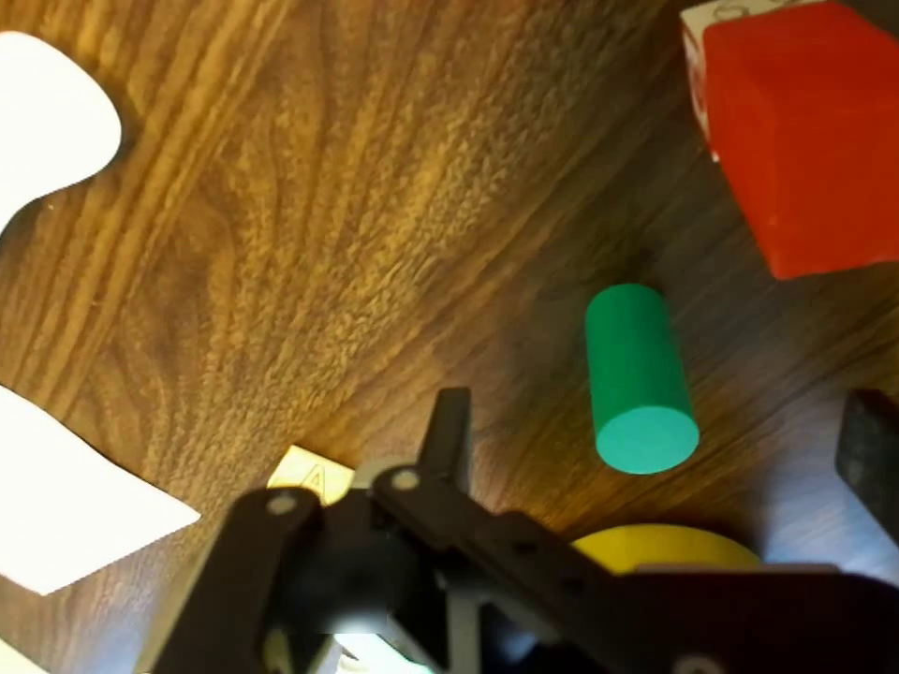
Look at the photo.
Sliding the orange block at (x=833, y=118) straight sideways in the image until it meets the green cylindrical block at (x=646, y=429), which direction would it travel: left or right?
Left
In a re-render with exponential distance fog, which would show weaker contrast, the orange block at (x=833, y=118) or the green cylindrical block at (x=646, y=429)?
The green cylindrical block
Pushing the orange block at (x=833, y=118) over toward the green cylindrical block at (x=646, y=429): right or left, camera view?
Left
